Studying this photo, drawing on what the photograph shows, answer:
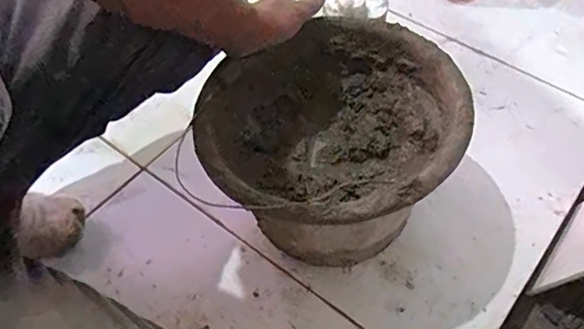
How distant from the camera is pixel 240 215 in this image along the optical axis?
68.5 cm

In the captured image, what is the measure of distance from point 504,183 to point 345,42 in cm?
29.2

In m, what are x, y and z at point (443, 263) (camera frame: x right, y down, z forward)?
(0.190, 0.124, 0.649)

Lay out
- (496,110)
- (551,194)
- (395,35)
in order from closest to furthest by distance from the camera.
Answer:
(395,35), (551,194), (496,110)

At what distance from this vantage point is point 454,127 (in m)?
0.531

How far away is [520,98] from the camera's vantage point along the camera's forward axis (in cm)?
81.9

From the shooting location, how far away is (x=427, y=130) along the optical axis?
0.582 meters

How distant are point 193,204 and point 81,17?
312 mm

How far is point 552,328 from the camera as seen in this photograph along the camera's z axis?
64.0 cm

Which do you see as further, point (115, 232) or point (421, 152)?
point (115, 232)

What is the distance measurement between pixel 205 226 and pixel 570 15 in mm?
764

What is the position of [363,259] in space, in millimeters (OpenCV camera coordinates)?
(90, 118, 651)

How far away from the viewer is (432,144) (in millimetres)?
578

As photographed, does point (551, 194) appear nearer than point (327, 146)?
No

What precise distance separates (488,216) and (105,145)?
545mm

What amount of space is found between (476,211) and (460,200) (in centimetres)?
2.4

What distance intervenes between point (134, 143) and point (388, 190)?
1.407 feet

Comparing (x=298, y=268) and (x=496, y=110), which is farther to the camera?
(x=496, y=110)

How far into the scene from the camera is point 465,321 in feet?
1.998

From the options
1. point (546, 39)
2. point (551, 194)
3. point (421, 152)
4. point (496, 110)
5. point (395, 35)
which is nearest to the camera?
point (421, 152)

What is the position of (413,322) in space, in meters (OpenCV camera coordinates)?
(0.144, 0.186, 0.610)

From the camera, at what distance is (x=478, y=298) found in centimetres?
61.8

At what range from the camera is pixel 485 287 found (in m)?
0.624
